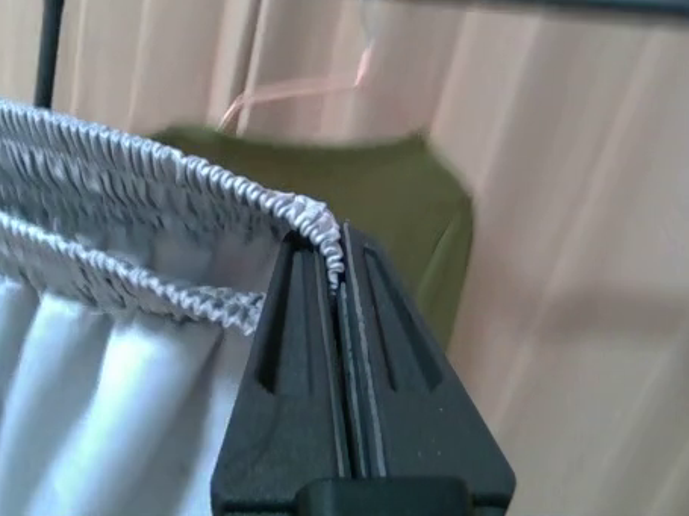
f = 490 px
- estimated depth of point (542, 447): 0.59m
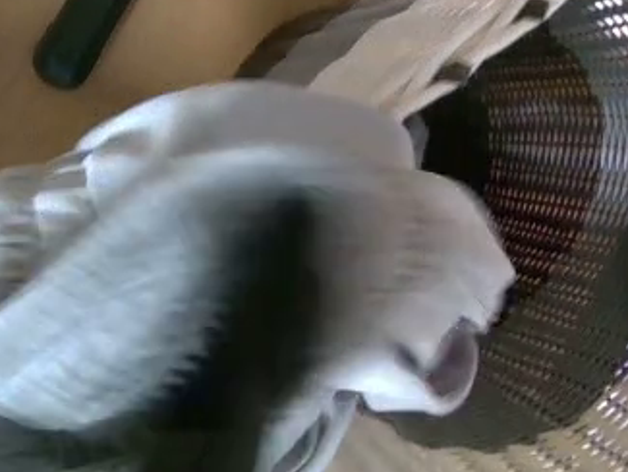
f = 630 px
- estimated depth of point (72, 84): 0.54m
